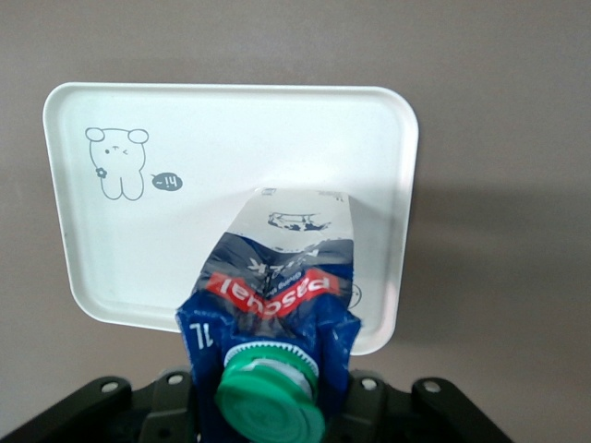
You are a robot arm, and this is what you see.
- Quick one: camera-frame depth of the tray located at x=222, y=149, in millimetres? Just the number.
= 289
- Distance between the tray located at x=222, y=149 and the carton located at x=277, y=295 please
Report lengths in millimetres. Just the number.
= 191
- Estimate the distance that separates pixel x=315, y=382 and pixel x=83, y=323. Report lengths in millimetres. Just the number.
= 347
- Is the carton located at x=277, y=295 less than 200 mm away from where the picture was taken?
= Yes
